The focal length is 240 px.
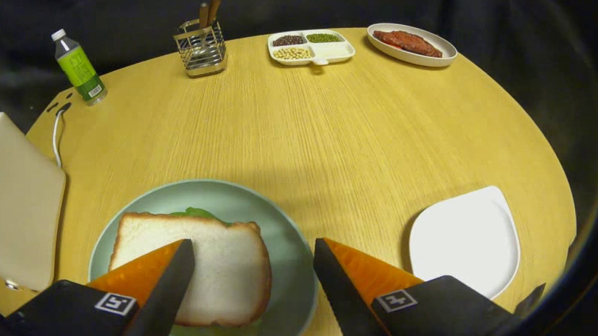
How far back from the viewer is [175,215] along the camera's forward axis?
0.607 ft

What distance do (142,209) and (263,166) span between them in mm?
133

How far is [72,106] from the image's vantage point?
36.8 cm

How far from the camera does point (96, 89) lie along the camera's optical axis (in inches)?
13.94

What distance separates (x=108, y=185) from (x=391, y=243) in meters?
0.321

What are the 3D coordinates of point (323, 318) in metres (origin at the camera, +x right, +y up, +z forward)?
(0.026, -0.134, 0.154)

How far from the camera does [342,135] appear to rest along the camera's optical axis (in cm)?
27.6

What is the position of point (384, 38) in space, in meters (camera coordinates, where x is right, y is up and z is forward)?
(0.196, 0.304, 0.422)

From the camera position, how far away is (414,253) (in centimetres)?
18.1

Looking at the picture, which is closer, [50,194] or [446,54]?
[50,194]

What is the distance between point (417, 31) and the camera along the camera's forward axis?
44.4cm

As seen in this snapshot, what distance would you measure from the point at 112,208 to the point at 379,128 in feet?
1.094

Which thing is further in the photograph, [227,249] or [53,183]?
[53,183]

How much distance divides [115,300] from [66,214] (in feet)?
0.867

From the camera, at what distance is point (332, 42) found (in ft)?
1.321

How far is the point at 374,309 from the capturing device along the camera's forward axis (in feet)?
0.250

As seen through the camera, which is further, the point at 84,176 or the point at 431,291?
the point at 84,176

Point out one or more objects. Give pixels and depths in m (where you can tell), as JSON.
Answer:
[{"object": "cream toaster", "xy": [2, 201]}, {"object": "green plate", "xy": [294, 290], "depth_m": 0.160}, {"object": "white tray", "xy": [465, 241]}, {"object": "table", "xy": [310, 135], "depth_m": 0.278}, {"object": "wire holder", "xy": [201, 49]}, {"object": "bottle", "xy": [79, 66], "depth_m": 0.296}]
